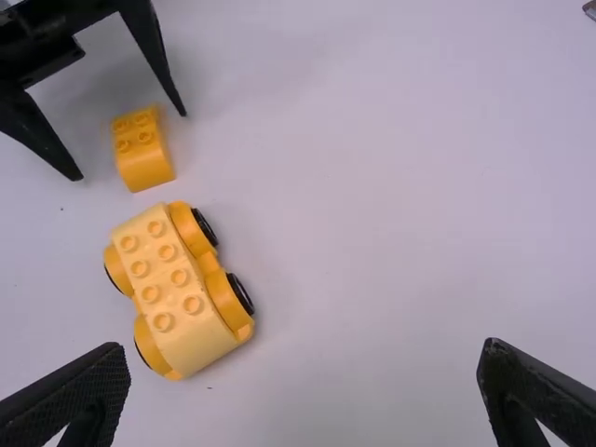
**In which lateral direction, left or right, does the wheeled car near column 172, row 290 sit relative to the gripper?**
left

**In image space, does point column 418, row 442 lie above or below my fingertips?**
Below

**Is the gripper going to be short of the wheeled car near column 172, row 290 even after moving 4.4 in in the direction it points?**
No

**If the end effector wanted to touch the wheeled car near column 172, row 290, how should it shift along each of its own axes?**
Left 2.5 in, down 1.4 in and forward 3.2 in

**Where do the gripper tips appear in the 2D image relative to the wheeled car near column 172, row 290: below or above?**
Below

